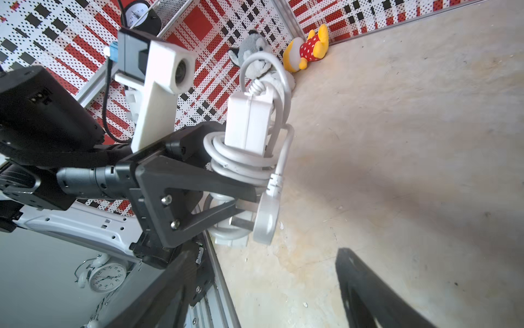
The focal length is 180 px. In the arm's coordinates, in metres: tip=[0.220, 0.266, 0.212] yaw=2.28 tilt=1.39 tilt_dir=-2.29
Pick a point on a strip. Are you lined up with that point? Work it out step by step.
Strip: pixel (246, 122)
Going straight down, the gripper lands: below the picture
Error right in the picture: about 0.012 m
Error up in the picture: about 0.074 m
Picture right, in the arm's axes = (cos(yaw), sin(yaw)) = (cos(2.28), sin(2.28)) = (-0.651, 0.759)
Picture up, in the arm's axes = (-sin(yaw), cos(yaw)) = (-0.759, -0.651)
Move = error right * picture right + error up * picture up = 0.012 * (-0.651, 0.759) + 0.074 * (-0.759, -0.651) = (-0.064, -0.039) m
New position = tip + move = (0.220, 0.266) + (-0.064, -0.039) = (0.156, 0.227) m
Length of the move = sqrt((-0.064)^2 + (-0.039)^2) = 0.075 m
Lined up (within 0.02 m)? 0.075 >= 0.02, so no
